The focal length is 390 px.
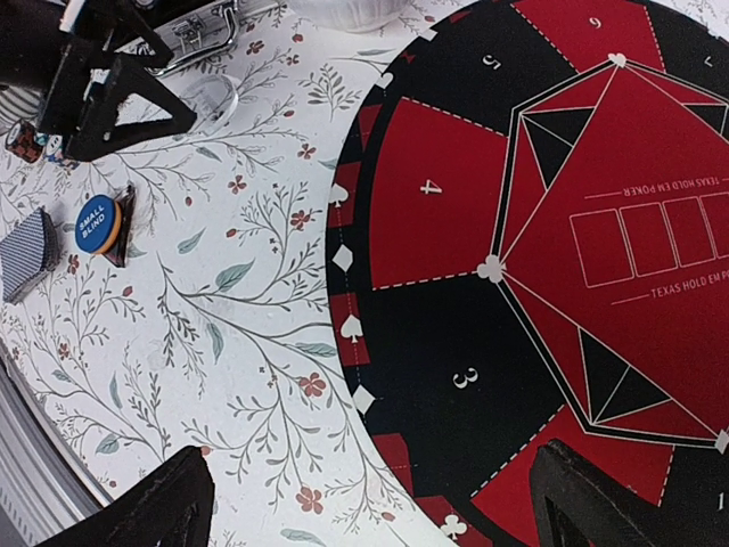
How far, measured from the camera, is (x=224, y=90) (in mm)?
283

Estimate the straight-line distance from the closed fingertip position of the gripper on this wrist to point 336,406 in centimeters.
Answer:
12.8

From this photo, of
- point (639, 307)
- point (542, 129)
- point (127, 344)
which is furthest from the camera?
point (127, 344)

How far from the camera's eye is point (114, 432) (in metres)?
0.238

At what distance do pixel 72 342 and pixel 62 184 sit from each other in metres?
0.165

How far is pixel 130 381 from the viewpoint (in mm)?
244

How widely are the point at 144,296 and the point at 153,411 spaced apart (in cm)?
8.4

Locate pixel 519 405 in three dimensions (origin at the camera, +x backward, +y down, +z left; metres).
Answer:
(-0.197, 0.075, -0.086)

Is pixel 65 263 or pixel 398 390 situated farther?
pixel 65 263

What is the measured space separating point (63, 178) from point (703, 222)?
555 millimetres

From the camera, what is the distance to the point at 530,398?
19.7 cm

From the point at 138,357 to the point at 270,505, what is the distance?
14.1 centimetres

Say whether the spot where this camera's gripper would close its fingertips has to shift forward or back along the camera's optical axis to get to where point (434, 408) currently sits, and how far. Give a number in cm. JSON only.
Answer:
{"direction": "forward", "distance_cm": 11.2}

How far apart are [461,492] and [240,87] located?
32.9cm

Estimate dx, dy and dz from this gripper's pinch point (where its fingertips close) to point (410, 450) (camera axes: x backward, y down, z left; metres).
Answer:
(-0.109, 0.049, -0.024)

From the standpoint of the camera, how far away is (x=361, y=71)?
263 millimetres

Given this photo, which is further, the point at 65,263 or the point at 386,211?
the point at 65,263

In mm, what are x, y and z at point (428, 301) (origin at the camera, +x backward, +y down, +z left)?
(-219, 17, -36)

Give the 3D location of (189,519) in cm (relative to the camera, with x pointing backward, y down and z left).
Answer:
(-8.0, 6.5, 4.6)

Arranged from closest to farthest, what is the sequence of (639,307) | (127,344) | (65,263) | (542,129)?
(639,307) < (542,129) < (127,344) < (65,263)

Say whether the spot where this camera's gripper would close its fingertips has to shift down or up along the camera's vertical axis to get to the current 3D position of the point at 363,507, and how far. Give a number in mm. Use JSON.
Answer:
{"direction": "down", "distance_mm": 87}

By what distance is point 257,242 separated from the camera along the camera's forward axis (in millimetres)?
247

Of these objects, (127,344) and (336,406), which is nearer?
(336,406)

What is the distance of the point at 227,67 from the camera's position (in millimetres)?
290

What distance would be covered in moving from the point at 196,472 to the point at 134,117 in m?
0.335

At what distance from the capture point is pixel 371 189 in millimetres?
239

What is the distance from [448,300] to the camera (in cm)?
21.7
